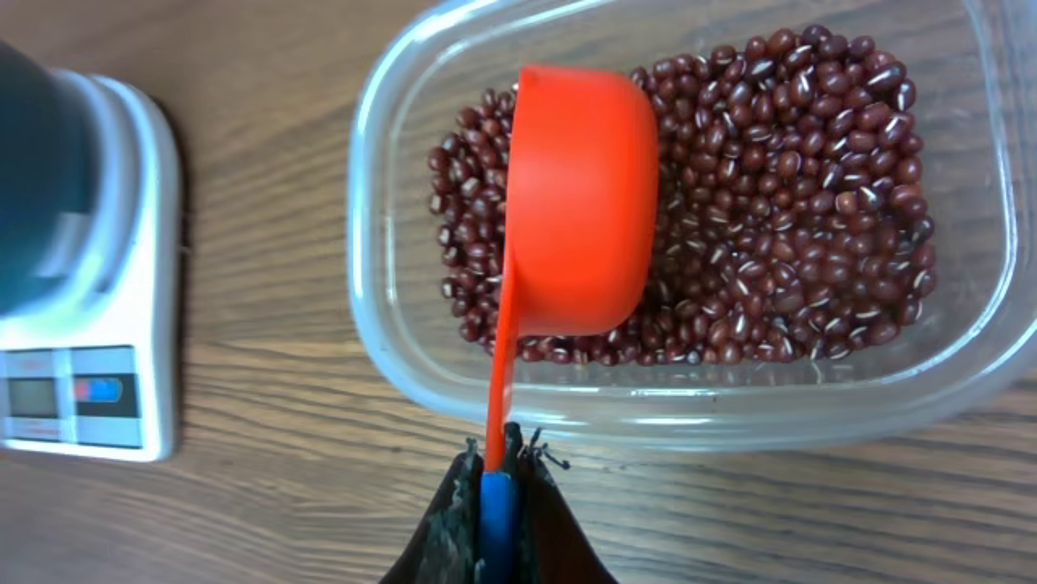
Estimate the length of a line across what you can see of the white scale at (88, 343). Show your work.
True span ≈ 21.1 cm
Edge pixels: (87, 455), (93, 76)
Span in the image = √((93 − 87)² + (455 − 76)²) = 379 px
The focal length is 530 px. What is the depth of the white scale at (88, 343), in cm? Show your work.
Depth = focal length × true span / span in the image = 530 × 21.1 / 379 = 29.5 cm
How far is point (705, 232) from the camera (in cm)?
16.3
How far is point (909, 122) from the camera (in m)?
0.130
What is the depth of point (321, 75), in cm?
26.6
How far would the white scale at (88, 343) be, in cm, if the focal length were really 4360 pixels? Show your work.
Depth = focal length × true span / span in the image = 4360 × 21.1 / 379 = 242.7 cm
